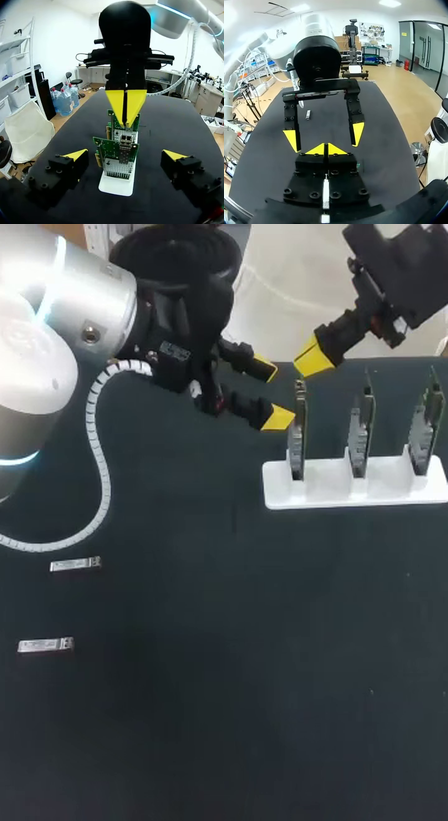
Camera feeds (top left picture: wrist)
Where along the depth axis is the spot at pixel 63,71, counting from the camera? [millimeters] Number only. 2181
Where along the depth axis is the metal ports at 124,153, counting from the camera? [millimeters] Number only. 126
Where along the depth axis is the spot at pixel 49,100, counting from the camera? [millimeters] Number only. 1595
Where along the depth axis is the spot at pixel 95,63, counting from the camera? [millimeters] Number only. 147
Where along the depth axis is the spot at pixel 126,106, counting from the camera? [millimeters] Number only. 106
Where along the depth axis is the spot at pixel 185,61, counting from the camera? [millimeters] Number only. 2062
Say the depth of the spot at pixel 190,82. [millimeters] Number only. 1886
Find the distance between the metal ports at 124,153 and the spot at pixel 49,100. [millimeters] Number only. 1904
